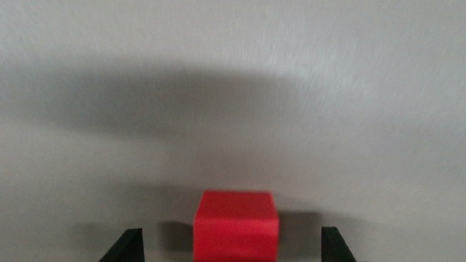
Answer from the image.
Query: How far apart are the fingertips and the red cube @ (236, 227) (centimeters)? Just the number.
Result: 4.3
